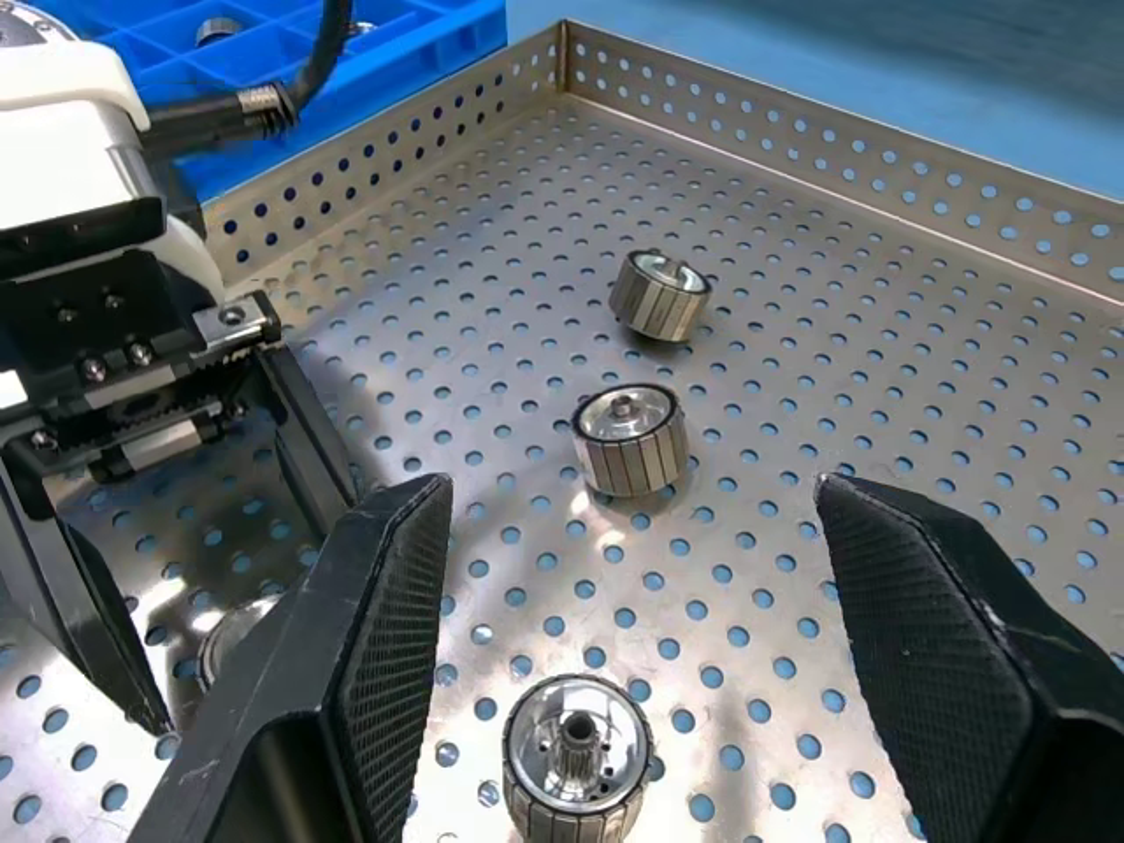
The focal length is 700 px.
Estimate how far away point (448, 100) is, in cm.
34.9
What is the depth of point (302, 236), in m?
0.320
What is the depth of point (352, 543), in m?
0.076
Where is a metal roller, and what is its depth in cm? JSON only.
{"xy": [629, 434], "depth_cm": 22.1}
